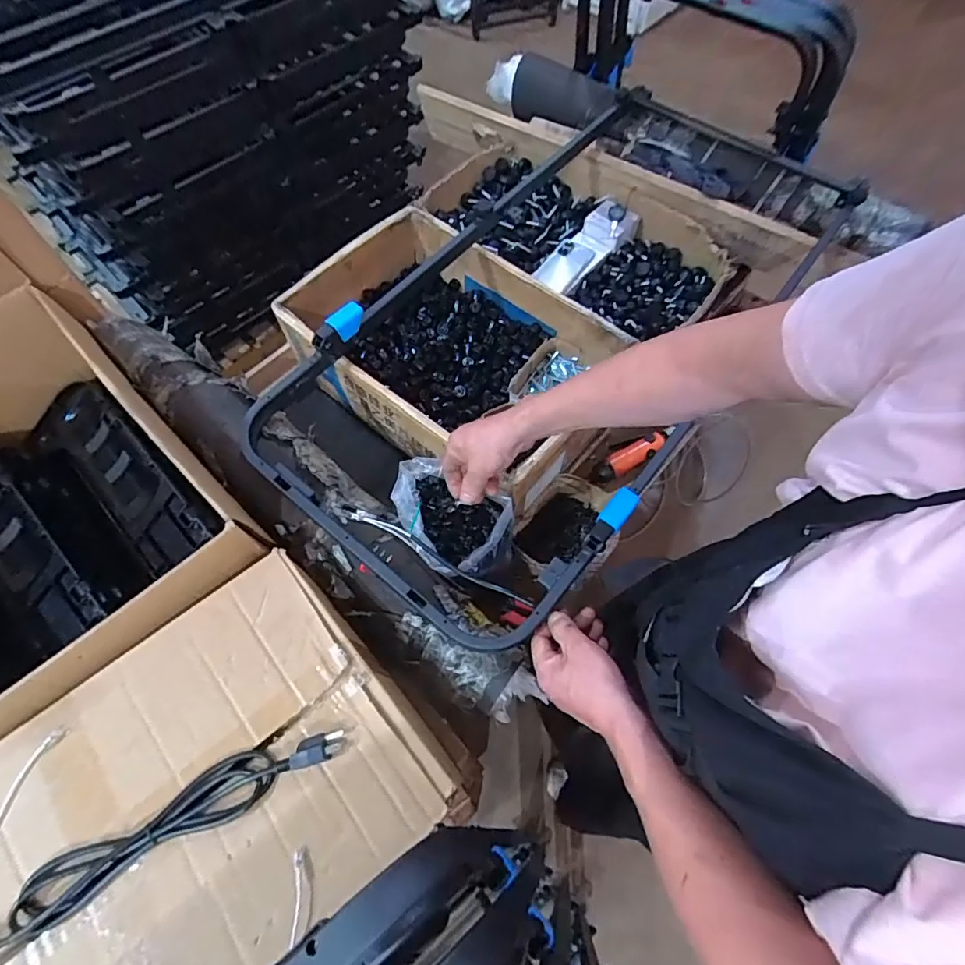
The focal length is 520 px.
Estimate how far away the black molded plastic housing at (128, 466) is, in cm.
83.1
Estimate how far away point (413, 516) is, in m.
0.684
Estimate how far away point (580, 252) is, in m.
1.025
